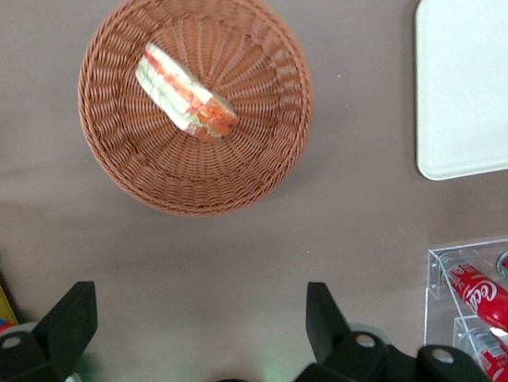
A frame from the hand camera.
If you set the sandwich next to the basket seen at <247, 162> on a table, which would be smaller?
The sandwich.
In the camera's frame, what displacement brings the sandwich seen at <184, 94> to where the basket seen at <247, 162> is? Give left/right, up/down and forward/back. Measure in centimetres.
7.4 centimeters to the right, then 7.0 centimeters down, then 12.9 centimeters forward.
